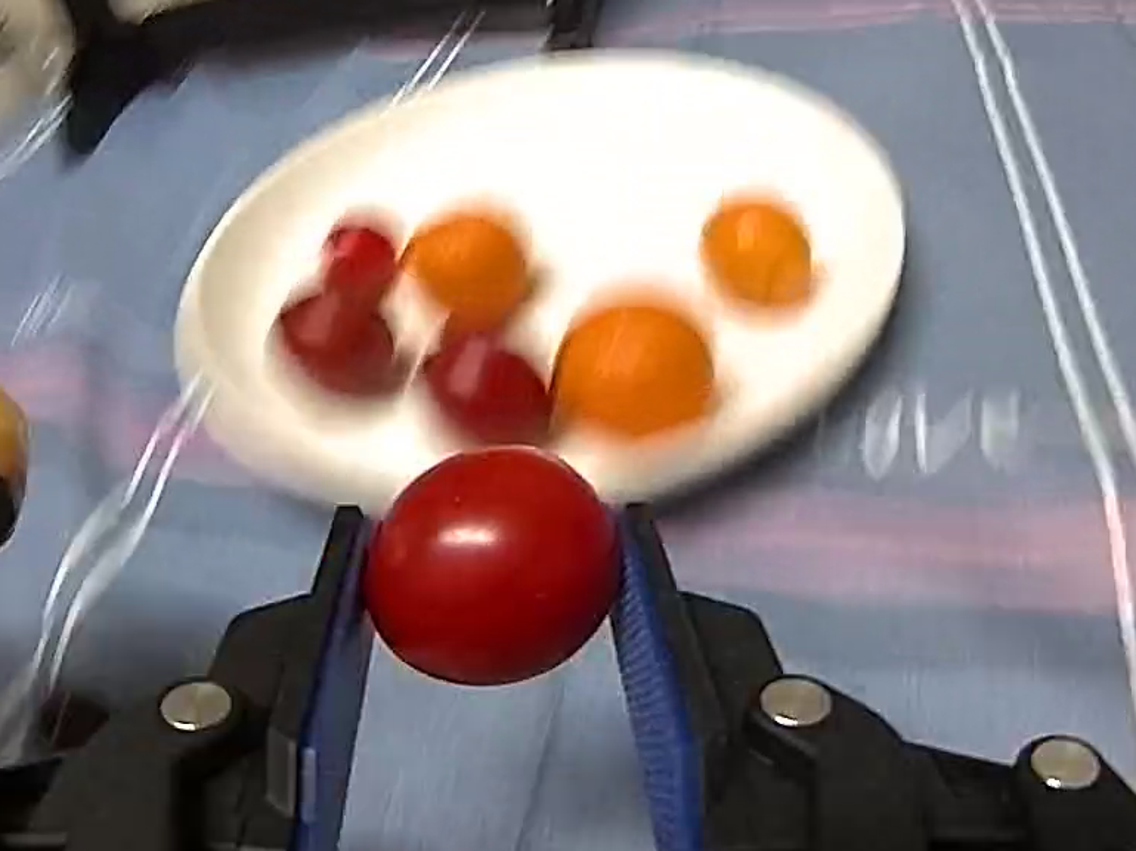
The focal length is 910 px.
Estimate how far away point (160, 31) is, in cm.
58.0
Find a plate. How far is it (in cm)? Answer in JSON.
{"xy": [613, 154], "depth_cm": 38.1}
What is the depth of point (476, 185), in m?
0.389
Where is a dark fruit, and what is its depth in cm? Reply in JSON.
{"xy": [491, 568], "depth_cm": 9.9}
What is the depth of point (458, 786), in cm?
19.0
